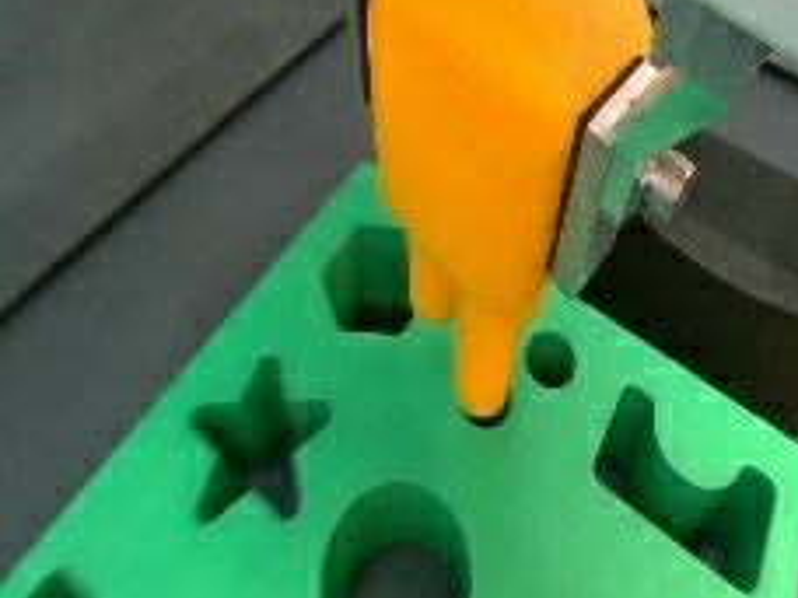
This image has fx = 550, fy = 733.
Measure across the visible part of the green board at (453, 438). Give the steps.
Actual size ≈ 26.1 cm
Opposite edges: (127, 438), (785, 438)
Apparent size = 785 − 127 = 658 px
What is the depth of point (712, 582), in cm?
19.0
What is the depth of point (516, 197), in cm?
11.9
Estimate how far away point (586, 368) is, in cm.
23.2
